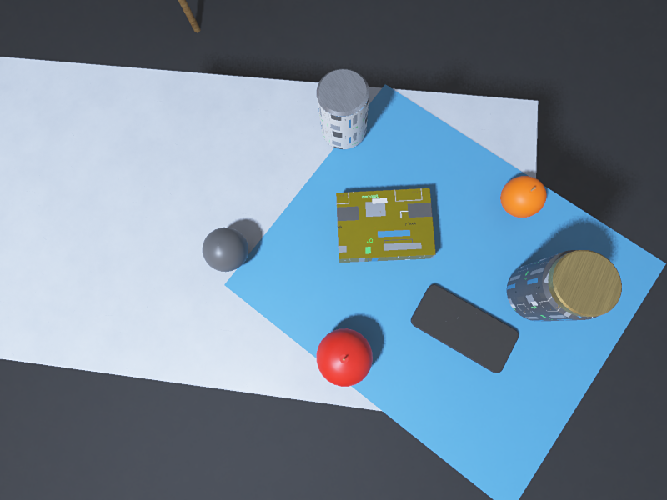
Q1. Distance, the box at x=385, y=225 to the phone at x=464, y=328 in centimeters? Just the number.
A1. 19.0

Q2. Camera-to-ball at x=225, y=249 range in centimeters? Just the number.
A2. 55.0

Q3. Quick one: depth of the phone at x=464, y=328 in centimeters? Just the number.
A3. 56.9

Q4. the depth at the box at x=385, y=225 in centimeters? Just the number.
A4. 57.7

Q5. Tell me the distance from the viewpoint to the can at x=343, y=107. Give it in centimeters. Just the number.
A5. 53.5

